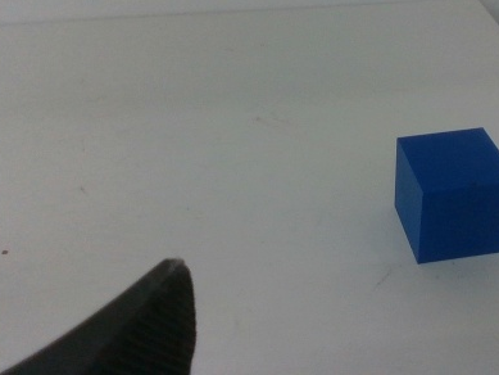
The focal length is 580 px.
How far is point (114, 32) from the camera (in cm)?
58.0
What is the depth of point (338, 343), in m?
0.275
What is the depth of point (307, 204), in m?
0.359
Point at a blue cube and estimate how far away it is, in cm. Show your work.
Position in the image: (456, 180)
Endpoints: (449, 131), (464, 256)
Span in pixels = sqrt((464 - 449)^2 + (256 - 131)^2) = 126 px
Actual span: about 6.9 cm
Distance = focal length * actual span / span in pixels = 580 * 6.9 / 126 = 31.8 cm
